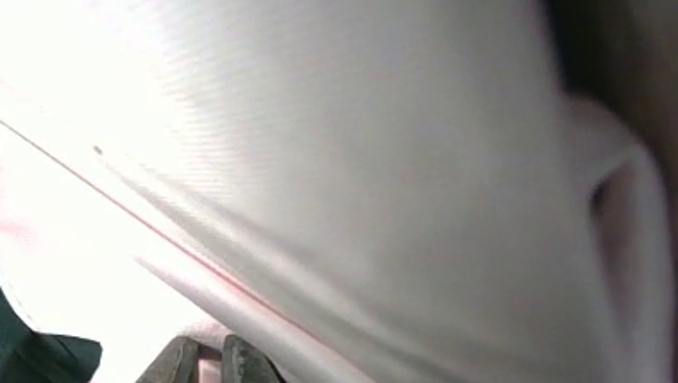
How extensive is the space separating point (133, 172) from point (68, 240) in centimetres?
3.5

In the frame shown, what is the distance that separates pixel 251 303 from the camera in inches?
5.45

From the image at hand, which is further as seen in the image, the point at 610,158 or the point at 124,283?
the point at 124,283

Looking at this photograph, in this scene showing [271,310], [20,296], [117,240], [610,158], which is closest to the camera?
[610,158]

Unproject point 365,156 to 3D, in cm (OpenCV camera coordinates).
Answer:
(0.4, -0.5, 12.1)

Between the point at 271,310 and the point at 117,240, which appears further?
the point at 117,240

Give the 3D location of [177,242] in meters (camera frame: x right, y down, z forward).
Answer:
(-0.031, 0.010, 0.147)

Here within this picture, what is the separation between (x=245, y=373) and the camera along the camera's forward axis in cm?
11.9

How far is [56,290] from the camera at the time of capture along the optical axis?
0.583 feet

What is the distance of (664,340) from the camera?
10.8 centimetres

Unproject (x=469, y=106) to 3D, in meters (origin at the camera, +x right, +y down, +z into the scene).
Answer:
(0.018, -0.012, 0.113)

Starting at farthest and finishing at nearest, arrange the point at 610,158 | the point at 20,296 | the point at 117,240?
the point at 20,296
the point at 117,240
the point at 610,158

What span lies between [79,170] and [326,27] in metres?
0.072

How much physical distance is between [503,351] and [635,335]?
0.018 meters

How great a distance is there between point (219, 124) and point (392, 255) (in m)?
0.036

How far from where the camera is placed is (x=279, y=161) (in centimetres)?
12.7

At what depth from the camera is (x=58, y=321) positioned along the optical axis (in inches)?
7.04

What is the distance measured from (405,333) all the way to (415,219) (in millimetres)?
18

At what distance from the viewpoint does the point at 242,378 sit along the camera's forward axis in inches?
4.57

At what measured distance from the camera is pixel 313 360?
5.12 inches

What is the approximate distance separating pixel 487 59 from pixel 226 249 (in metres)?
0.058

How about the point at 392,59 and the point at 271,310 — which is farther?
the point at 271,310

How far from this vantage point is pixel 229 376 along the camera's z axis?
120 mm
